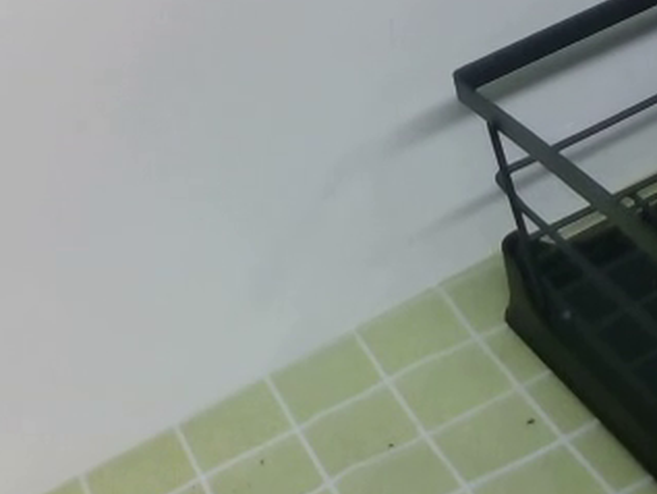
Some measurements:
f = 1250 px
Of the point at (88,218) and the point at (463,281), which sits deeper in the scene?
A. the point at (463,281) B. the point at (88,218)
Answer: A.
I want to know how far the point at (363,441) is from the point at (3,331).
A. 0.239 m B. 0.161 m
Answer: B.
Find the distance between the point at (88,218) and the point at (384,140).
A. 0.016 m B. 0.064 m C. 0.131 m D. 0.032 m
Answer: C.
